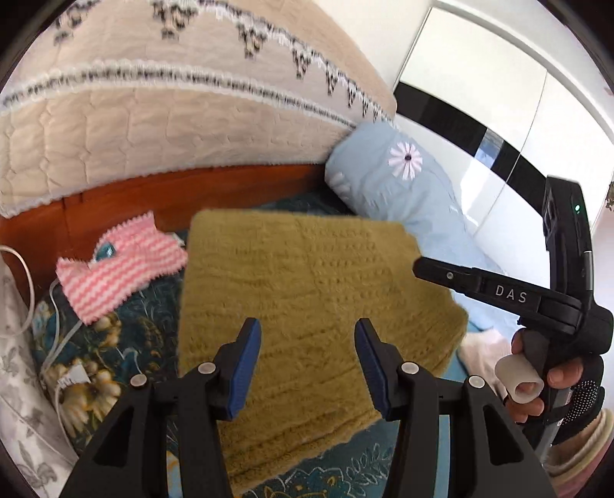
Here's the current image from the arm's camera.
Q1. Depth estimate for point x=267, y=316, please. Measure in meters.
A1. Around 0.168 m.

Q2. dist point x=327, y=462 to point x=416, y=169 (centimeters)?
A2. Roughly 80.6 cm in a straight line.

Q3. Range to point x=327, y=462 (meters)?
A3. 0.209 m from the camera.

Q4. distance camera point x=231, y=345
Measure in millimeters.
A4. Somewhere near 91 mm.

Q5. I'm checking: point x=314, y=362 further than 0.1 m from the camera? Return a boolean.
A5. true

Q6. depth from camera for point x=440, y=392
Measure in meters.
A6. It's roughly 0.065 m from the lens.

